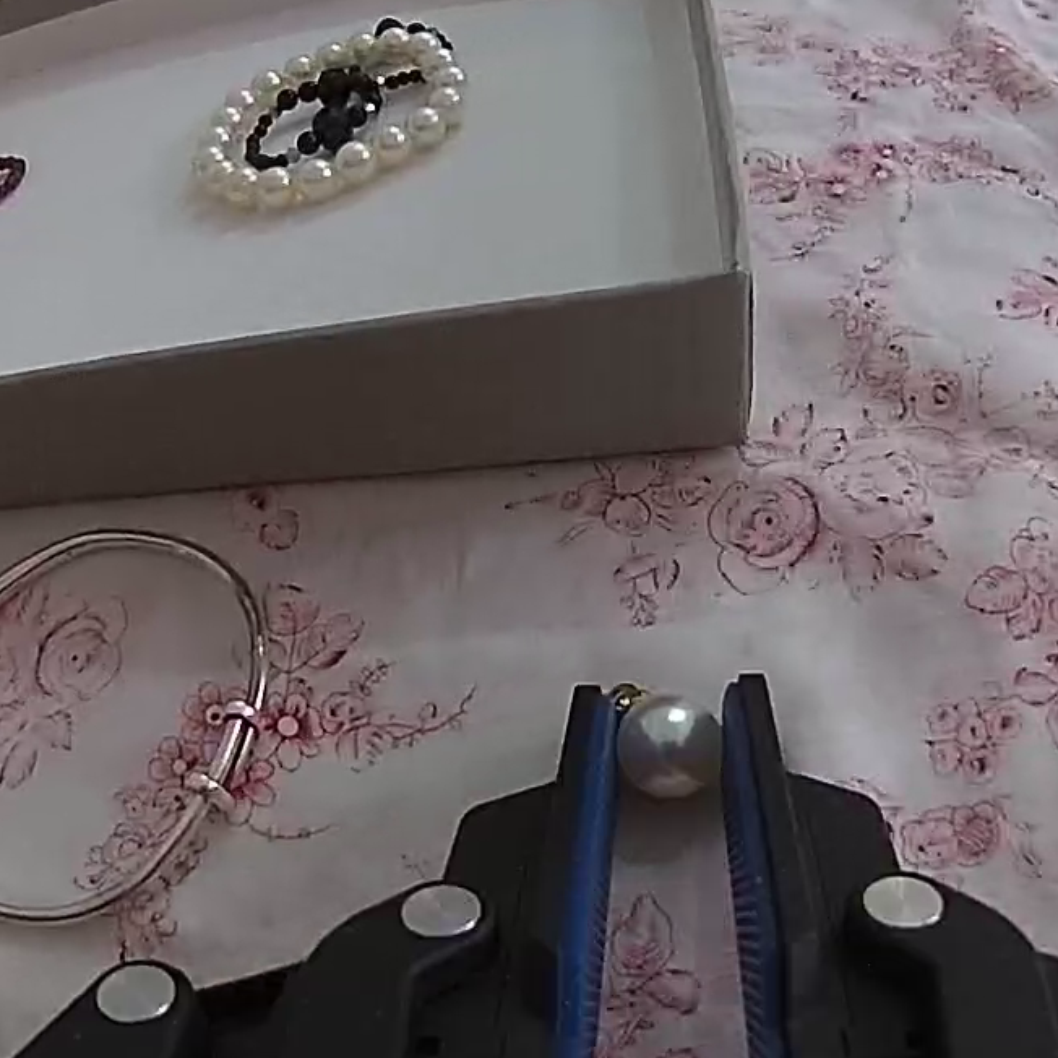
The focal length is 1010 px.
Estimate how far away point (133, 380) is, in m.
0.134
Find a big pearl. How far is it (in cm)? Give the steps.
Pixel: (667, 740)
Edges: (669, 695), (669, 799)
Apparent size = 799 - 695 = 104 px
Physical size ~ 1.3 cm
Distance from the camera = focal length * physical size / apparent size = 1010 * 1.3 / 104 = 12.6 cm
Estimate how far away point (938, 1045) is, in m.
0.061
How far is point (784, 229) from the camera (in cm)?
19.5
